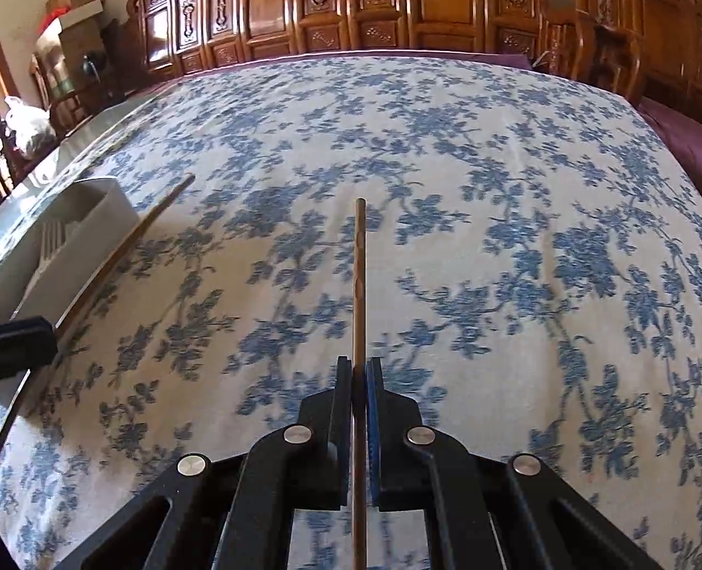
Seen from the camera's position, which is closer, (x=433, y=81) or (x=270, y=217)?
(x=270, y=217)

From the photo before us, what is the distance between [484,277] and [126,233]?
0.27 meters

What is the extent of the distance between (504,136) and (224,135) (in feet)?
1.02

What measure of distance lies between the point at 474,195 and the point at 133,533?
257mm

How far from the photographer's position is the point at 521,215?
21.1 centimetres

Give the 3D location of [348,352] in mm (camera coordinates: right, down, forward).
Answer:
(-1, 33, 165)

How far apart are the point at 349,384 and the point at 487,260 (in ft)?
0.42

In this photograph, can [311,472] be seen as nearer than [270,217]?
Yes

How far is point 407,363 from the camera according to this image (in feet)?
0.52

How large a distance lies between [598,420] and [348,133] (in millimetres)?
305

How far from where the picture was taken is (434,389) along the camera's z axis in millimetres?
147

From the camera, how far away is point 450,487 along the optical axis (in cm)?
6.0

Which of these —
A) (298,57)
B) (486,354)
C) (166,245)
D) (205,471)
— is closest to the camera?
(205,471)

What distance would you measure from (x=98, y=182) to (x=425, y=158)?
11.82 inches

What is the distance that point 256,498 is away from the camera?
0.06 meters

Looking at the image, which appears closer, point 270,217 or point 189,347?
point 189,347

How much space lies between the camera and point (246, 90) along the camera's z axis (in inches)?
18.77

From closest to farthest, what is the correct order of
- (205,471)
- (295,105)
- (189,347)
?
(205,471) < (189,347) < (295,105)

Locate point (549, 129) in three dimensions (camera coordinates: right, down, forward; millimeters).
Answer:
(214, -169, 293)

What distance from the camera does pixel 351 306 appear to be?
0.18 m

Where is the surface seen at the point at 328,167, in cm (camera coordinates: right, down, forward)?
(-1.9, -9.9, 27.4)

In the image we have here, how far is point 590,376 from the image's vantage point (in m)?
0.14

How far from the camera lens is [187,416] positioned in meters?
0.15
